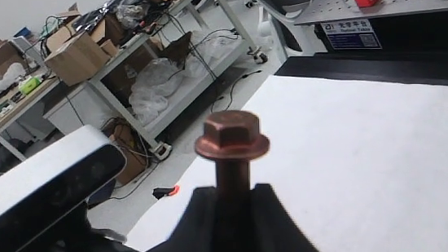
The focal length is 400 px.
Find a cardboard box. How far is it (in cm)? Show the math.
Position in the image: (81, 58)
Endpoints: (59, 77), (94, 42)
Size in pixels = √((94 − 59)² + (77 − 42)²) = 49 px
Real size ≈ 24.6 cm
Depth = focal length × real size / size in pixels = 400 × 24.6 / 49 = 200.8 cm
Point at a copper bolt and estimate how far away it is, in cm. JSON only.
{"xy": [232, 140], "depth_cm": 10.1}
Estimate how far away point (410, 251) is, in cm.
39.4
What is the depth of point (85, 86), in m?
2.031
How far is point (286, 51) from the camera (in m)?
1.513
